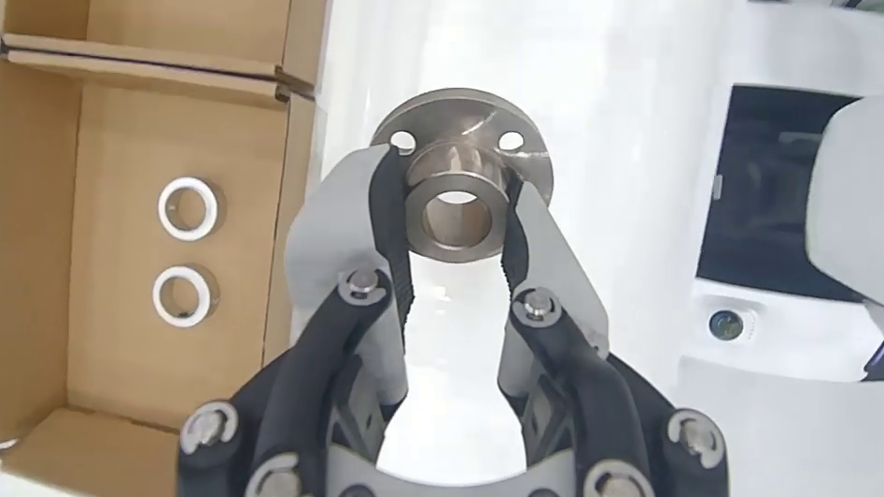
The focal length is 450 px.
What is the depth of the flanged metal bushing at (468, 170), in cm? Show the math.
Physical size ~ 4.1 cm
Endpoints: (407, 193), (544, 144)
Size in pixels = sqrt((544 - 407)**2 + (193 - 144)**2) = 145 px
Distance = focal length * physical size / size in pixels = 450 * 4.1 / 145 = 12.7 cm
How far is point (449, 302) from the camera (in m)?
0.35
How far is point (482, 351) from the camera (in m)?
0.35
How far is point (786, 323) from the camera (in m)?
0.66
